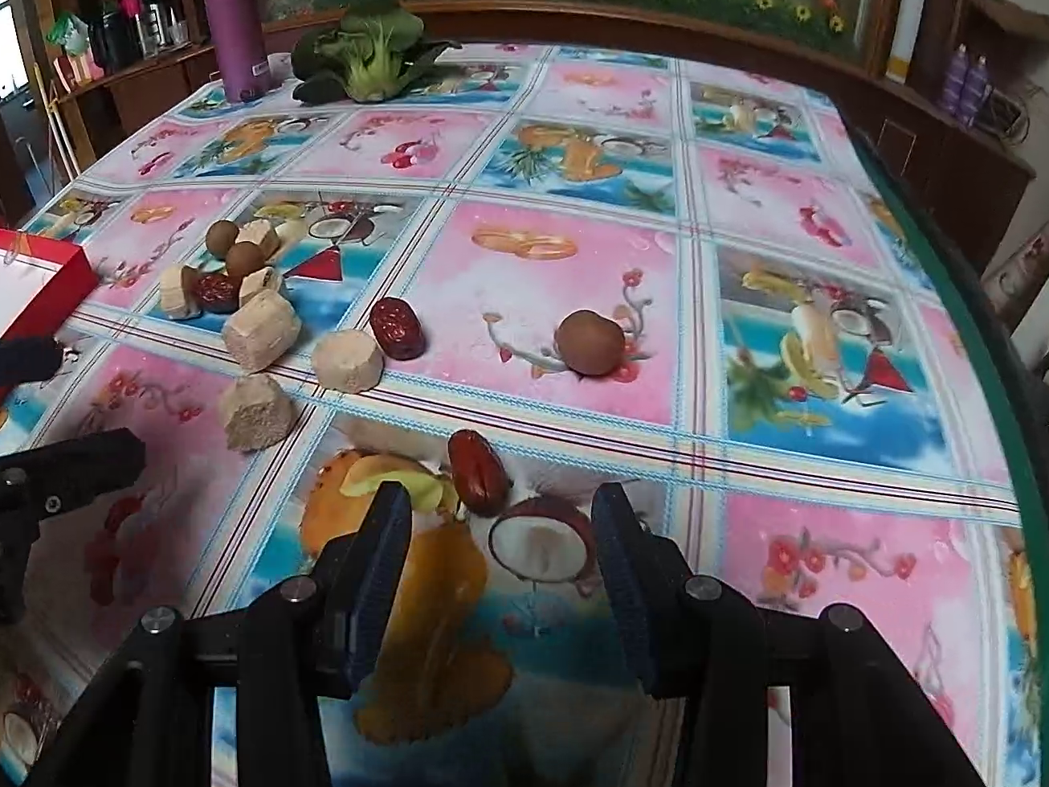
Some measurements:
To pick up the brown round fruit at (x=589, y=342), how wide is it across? 2.7 centimeters
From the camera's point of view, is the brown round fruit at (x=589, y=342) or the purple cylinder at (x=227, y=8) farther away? the purple cylinder
